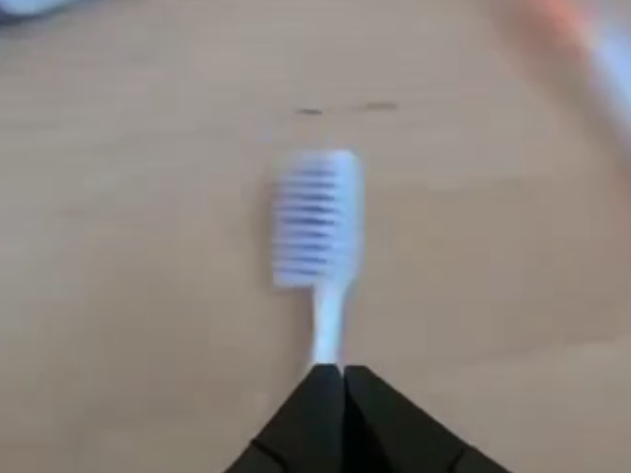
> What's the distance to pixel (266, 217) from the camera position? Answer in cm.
It's about 15.0 centimeters away.
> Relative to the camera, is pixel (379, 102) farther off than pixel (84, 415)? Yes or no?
yes
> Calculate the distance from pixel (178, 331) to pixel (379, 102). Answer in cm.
Close to 7.5 centimeters.
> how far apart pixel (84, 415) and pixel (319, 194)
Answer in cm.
Estimated: 7.4 centimeters.
